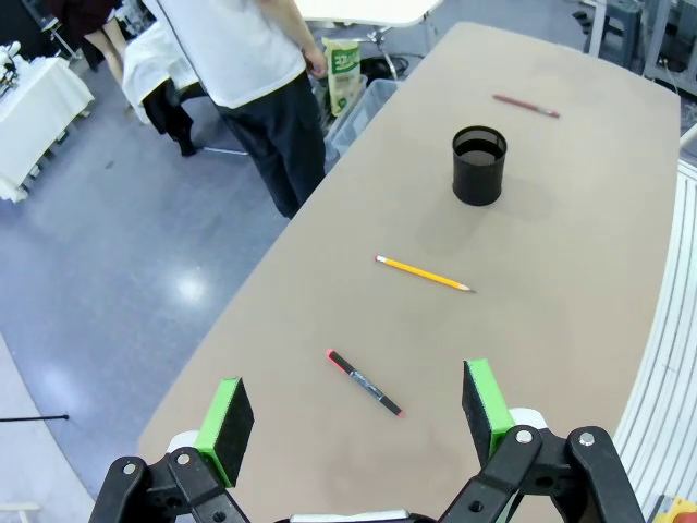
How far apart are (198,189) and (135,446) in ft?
4.694

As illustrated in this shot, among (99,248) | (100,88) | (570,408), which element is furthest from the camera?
(100,88)

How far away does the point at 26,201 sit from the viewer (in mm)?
2728

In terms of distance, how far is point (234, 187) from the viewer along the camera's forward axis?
206.3 cm

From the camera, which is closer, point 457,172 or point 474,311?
point 474,311

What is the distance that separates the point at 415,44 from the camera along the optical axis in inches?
91.17

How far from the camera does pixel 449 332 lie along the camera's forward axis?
1.737 feet

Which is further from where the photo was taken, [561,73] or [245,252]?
[245,252]

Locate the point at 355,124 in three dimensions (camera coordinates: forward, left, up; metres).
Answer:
(1.938, -0.019, 0.757)

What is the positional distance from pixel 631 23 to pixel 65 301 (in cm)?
386.7

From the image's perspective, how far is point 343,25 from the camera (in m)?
2.617

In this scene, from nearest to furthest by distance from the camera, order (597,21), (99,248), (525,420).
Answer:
1. (525,420)
2. (597,21)
3. (99,248)

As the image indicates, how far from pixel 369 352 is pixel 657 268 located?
47.3 centimetres

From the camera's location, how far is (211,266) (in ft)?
6.106

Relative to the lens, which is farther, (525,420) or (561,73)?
(561,73)

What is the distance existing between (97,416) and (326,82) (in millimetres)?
2176

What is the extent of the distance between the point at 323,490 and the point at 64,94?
4094mm

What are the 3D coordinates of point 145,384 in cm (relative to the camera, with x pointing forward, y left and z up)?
(165.4, 98.4, -53.3)

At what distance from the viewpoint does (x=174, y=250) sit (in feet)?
6.471

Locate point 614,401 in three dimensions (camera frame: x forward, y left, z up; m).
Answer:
(0.430, -0.354, -0.174)

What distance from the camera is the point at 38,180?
9.276 ft

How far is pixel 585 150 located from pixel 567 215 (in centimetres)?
16.1

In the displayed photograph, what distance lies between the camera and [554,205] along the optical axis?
1.901 feet
